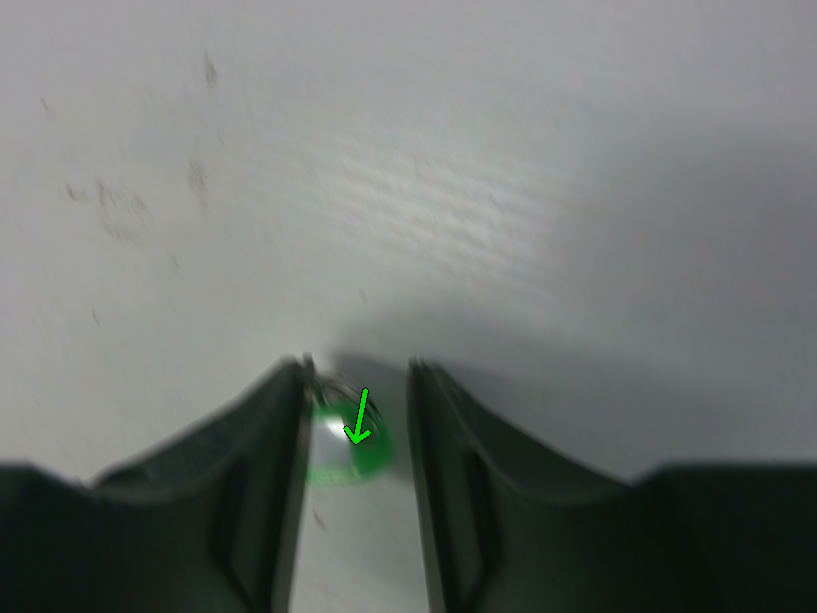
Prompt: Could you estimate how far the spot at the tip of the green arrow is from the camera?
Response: Depth: 15.4 centimetres.

